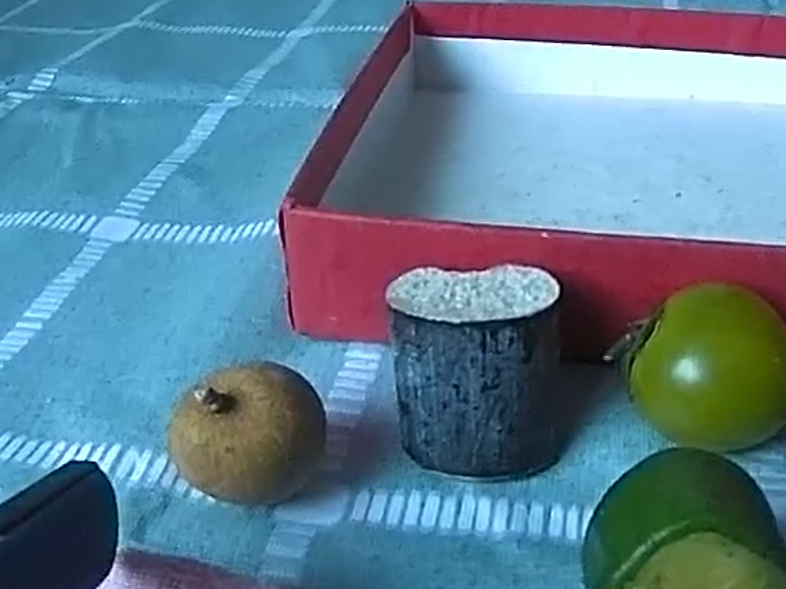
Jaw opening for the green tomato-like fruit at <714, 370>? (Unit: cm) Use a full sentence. Width-wise, the green tomato-like fruit at <714, 370> comes in at 3.4 centimetres.
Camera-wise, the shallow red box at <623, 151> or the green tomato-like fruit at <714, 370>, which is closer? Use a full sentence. Comparing the shallow red box at <623, 151> and the green tomato-like fruit at <714, 370>, the smaller distance from the camera belongs to the green tomato-like fruit.
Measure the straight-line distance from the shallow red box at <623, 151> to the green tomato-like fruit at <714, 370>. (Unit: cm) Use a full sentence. The actual distance between the shallow red box at <623, 151> and the green tomato-like fruit at <714, 370> is close to 15.6 centimetres.
